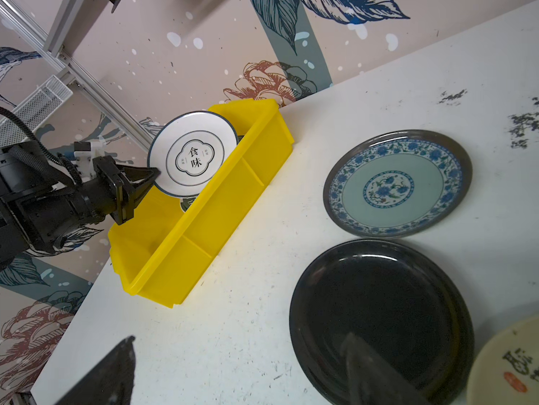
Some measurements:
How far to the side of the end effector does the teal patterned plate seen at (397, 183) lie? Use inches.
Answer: That's 7.4 inches right.
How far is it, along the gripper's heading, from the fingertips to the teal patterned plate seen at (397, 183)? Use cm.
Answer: 21.7 centimetres or so.
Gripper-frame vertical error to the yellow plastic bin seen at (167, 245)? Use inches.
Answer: Shift 4.4 inches down.
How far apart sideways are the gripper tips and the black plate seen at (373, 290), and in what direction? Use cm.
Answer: That's 13.3 centimetres right.
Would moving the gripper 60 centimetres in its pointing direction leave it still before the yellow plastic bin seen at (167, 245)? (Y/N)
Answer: N.
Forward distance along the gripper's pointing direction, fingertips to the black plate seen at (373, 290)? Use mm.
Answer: Roughly 125 millimetres.
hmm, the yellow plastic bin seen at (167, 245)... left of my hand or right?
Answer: The answer is left.
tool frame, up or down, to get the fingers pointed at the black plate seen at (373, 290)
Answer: It's down.
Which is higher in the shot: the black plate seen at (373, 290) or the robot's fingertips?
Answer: In the shot, the black plate seen at (373, 290) appears higher than the robot's fingertips.
